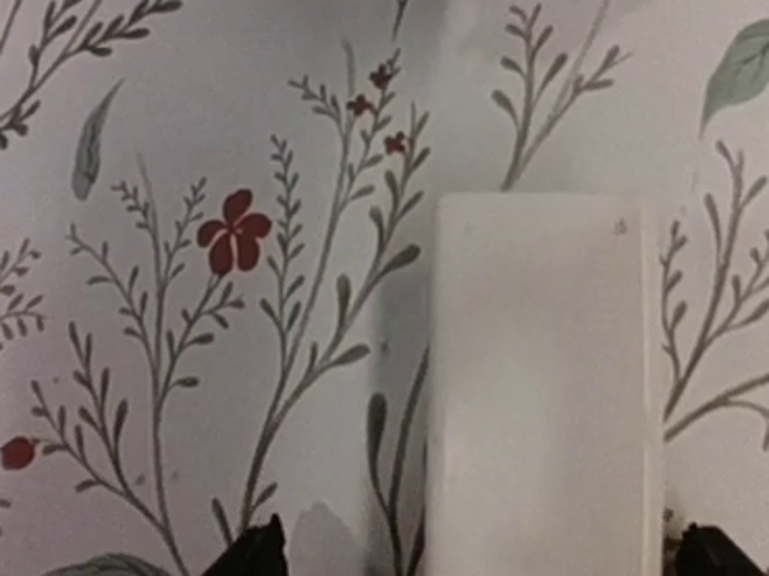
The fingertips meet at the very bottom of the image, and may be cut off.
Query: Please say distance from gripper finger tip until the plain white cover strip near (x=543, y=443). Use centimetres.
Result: 2.7 centimetres
